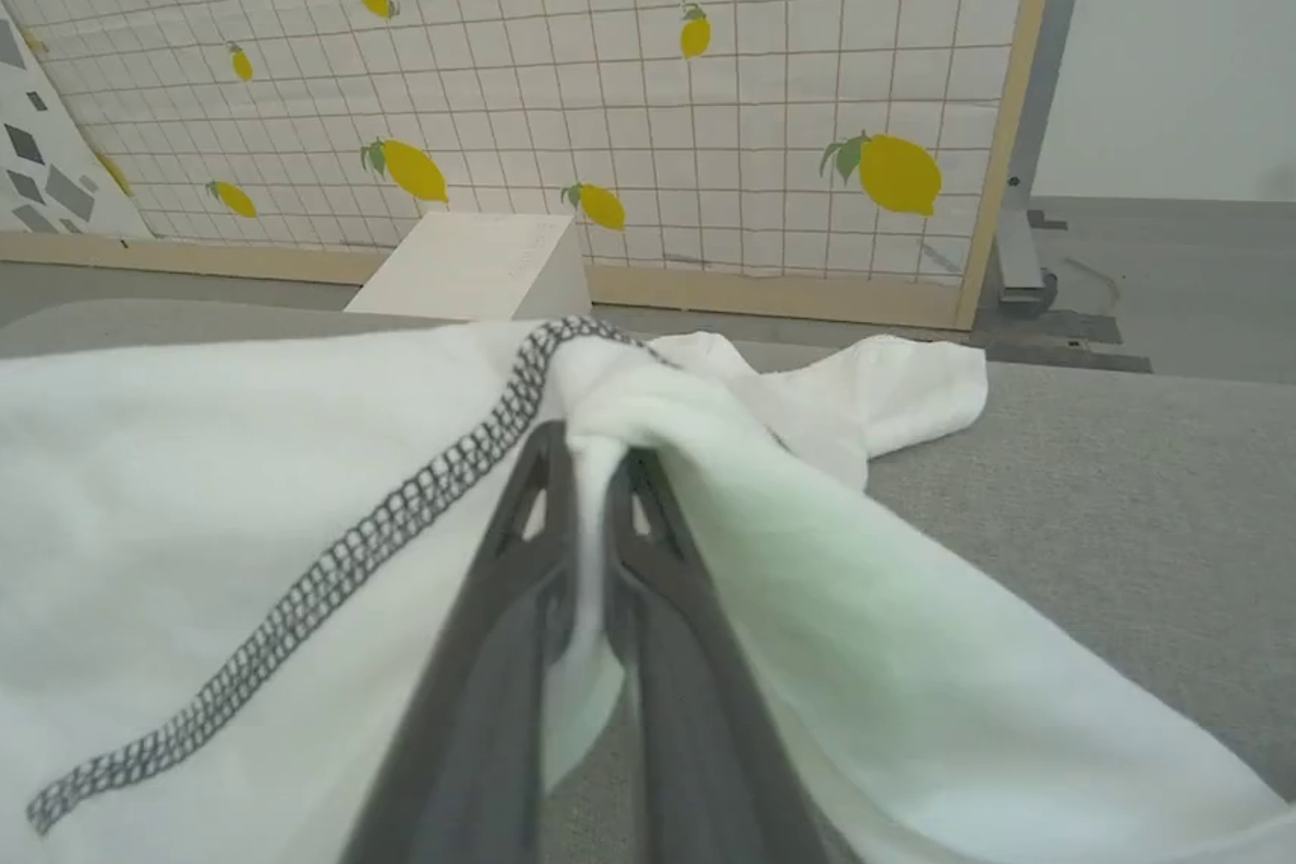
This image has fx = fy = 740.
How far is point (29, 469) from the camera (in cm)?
12.7
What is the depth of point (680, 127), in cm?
80.9
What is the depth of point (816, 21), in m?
0.690
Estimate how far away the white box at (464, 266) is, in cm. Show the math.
Real size: about 25.6 cm
Endpoints: (382, 266), (583, 266)
Apparent size = 583 - 382 = 201 px
Depth = focal length * real size / apparent size = 740 * 25.6 / 201 = 94.2 cm
